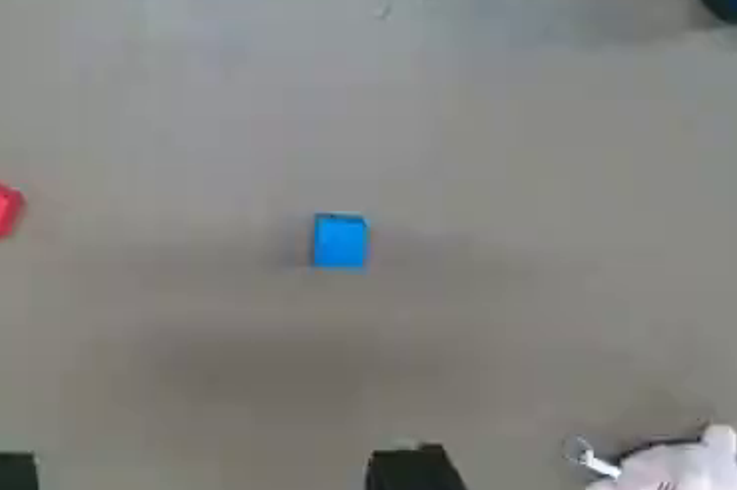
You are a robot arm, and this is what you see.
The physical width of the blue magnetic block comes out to 4 cm.
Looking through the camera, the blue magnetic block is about 56 cm away.
